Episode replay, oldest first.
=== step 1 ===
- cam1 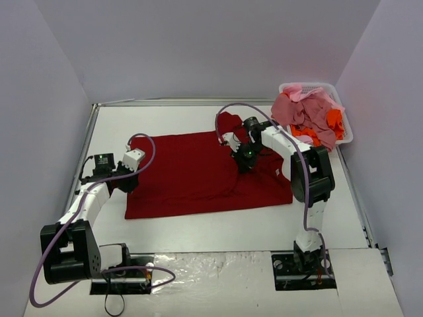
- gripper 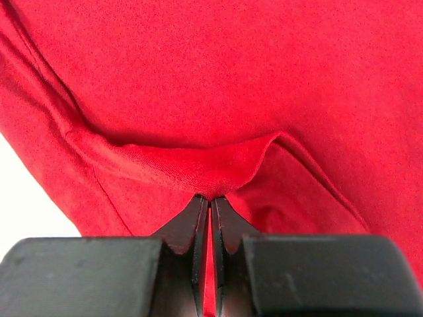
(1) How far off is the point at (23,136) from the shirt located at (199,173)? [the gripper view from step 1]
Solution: 136 mm.
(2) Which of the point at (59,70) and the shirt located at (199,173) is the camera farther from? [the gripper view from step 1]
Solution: The point at (59,70).
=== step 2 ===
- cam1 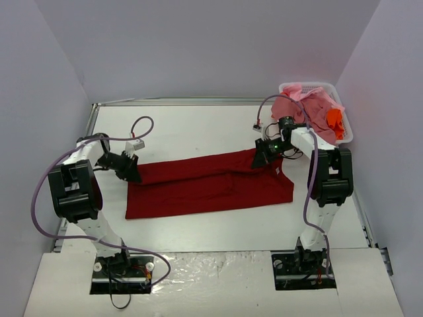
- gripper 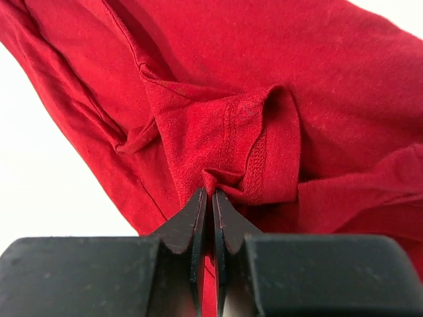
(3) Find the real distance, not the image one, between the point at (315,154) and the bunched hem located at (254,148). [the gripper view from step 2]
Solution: 39 mm.
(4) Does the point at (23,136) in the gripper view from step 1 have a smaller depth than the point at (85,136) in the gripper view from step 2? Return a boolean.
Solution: True
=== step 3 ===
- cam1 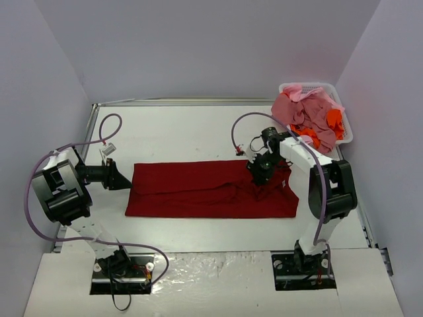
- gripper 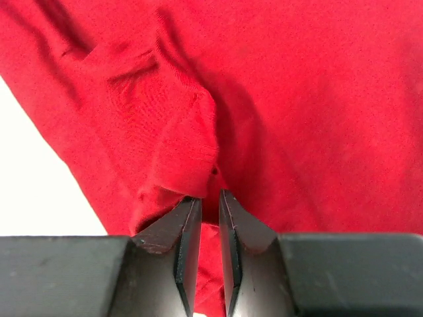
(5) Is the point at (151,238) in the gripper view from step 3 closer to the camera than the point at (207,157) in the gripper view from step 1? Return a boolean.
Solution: True
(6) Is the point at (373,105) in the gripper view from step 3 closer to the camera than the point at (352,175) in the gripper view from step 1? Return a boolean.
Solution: True
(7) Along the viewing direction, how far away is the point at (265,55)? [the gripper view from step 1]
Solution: 144 mm.
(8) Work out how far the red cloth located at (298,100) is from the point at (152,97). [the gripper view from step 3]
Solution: 87 mm.
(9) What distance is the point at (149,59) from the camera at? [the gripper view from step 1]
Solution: 158 mm.
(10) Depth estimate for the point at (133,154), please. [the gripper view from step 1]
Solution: 168 mm.
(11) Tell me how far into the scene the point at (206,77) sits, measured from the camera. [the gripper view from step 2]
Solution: 192 mm.
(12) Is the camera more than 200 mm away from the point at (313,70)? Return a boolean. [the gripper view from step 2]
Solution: False
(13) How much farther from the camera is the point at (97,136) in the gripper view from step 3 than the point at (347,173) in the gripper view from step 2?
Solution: 36 mm.
